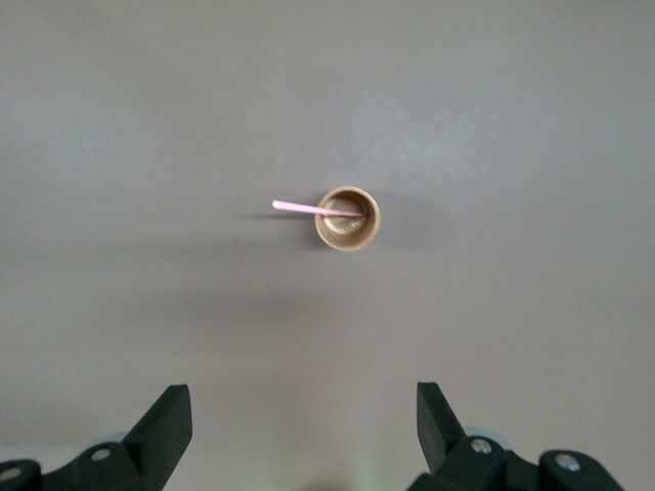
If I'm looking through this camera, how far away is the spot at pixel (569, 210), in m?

0.608

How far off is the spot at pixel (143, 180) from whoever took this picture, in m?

0.619

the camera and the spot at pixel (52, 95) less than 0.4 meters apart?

nope

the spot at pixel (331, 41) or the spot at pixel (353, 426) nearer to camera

spot at pixel (331, 41)

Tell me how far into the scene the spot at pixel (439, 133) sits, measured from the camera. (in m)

0.595

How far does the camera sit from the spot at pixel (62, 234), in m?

0.636

